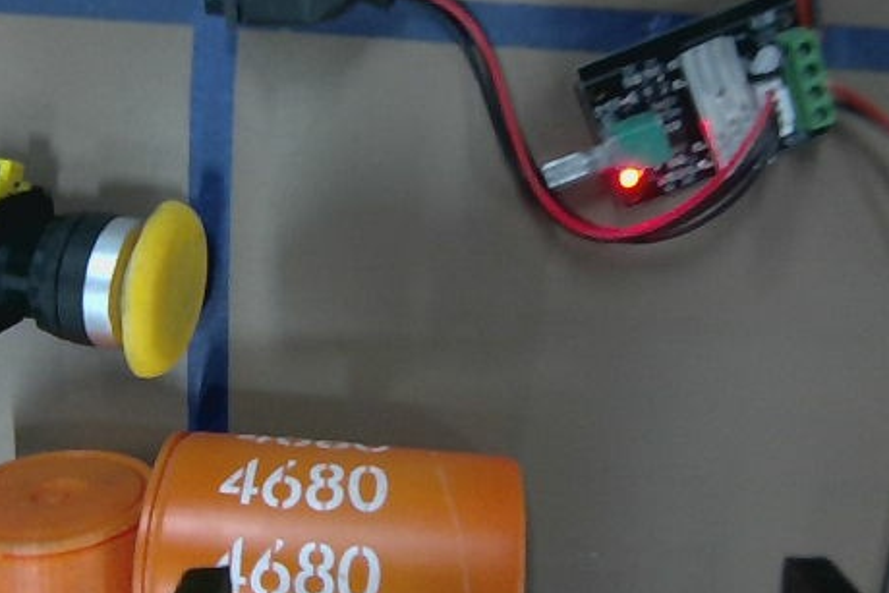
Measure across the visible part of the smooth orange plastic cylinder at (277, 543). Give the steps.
True span ≈ 8.2 cm
Endpoints: (141, 531), (524, 566)
Span in pixels = √((524 - 141)² + (566 - 531)²) = 385 px
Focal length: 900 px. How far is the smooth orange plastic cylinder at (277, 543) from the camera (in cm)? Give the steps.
Distance from the camera = focal length · true span / span in pixels = 900 · 8.2 / 385 = 19.2 cm
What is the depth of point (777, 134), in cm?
19.6
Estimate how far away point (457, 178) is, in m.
0.213
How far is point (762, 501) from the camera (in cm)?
23.0
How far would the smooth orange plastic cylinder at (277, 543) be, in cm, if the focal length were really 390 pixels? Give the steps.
Distance from the camera = focal length · true span / span in pixels = 390 · 8.2 / 385 = 8.3 cm
